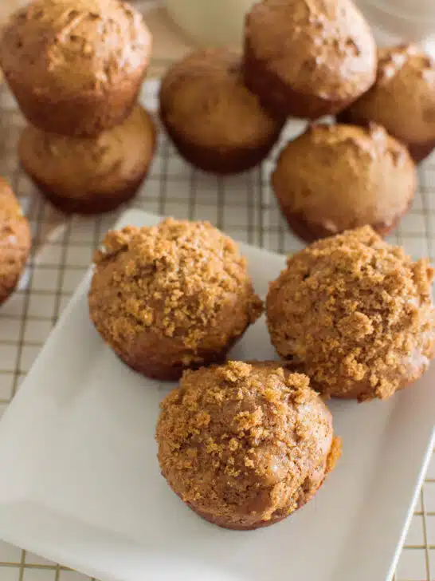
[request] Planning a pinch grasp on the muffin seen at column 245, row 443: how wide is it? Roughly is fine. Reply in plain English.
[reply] The muffin seen at column 245, row 443 has a width of 7 cm.
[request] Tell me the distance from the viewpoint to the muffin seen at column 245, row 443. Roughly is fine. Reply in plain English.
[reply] The distance between the lens and the muffin seen at column 245, row 443 is 41 cm.
